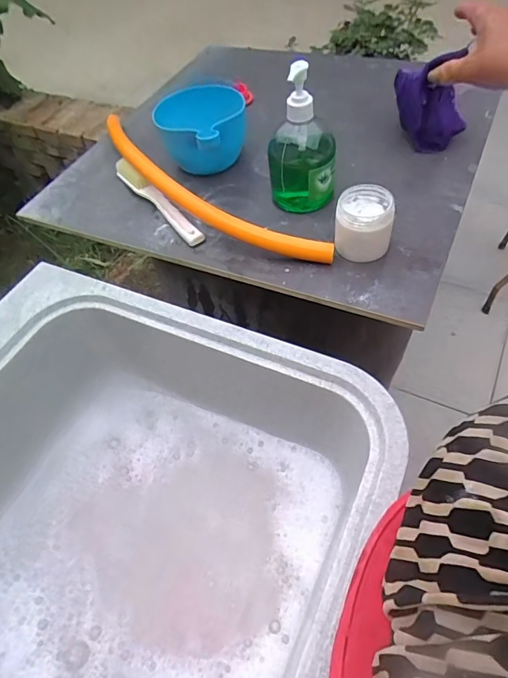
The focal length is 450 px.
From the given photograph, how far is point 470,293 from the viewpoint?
1697mm

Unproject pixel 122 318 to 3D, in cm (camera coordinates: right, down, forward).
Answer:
(-17.8, -2.7, 60.4)

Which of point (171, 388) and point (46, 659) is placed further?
point (171, 388)

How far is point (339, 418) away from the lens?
59.9 centimetres

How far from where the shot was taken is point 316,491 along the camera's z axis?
0.58 meters

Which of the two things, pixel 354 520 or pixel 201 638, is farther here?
pixel 201 638

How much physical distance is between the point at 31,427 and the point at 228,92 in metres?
0.58

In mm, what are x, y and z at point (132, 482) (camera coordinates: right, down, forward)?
(-169, 199, 625)

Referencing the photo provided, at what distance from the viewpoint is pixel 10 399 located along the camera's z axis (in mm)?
653

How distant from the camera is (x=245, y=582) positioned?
53.6 centimetres

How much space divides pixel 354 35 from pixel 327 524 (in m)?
1.41

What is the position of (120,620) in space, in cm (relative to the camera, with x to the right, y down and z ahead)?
(-15.8, 33.3, 52.9)

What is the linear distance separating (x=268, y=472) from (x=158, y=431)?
180 mm

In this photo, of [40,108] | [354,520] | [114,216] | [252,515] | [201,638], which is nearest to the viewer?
[354,520]

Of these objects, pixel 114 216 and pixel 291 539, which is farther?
pixel 114 216

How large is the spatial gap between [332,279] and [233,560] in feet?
1.19

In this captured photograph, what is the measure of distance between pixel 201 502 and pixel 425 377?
1.13 m

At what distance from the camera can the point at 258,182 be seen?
66.0 centimetres

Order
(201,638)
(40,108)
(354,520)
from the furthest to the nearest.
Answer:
(40,108), (201,638), (354,520)

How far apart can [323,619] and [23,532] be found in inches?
17.22

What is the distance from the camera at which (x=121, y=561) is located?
0.57 meters

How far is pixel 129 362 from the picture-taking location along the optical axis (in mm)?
664

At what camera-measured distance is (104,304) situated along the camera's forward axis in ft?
1.99
